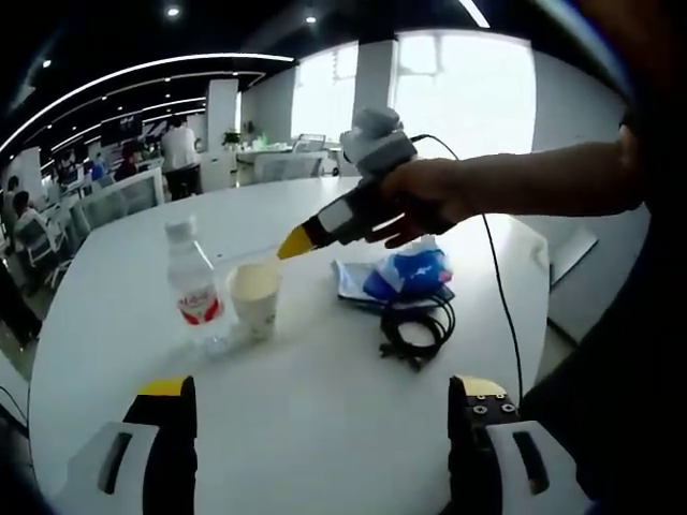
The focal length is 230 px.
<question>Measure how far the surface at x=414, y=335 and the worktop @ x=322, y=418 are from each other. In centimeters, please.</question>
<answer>17.9 centimeters</answer>
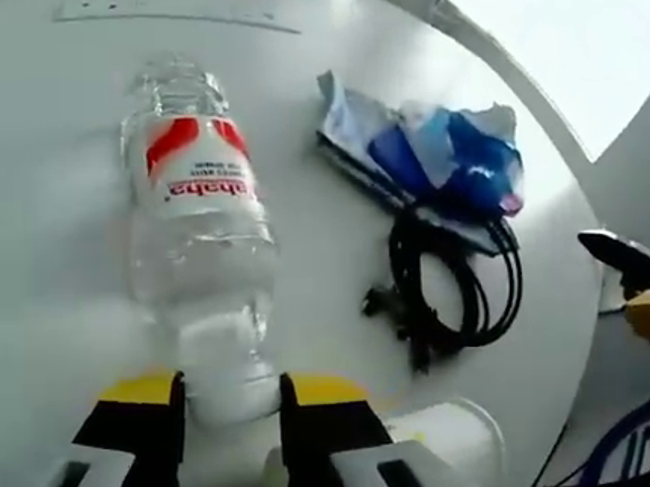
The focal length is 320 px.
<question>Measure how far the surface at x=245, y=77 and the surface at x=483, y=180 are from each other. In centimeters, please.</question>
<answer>21.8 centimeters</answer>
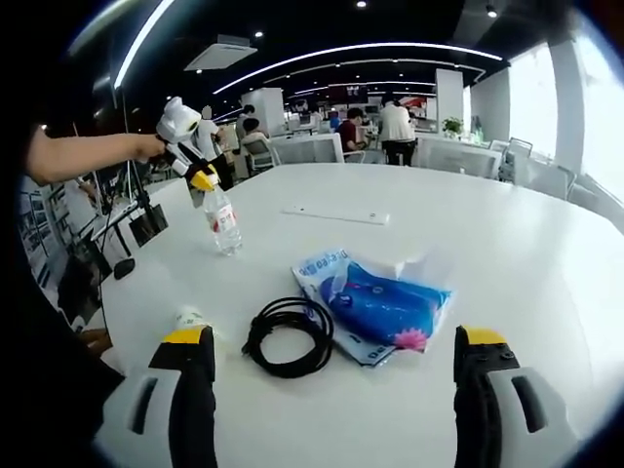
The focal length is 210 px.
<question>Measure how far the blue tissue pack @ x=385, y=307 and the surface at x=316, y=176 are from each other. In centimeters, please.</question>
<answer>77.3 centimeters</answer>
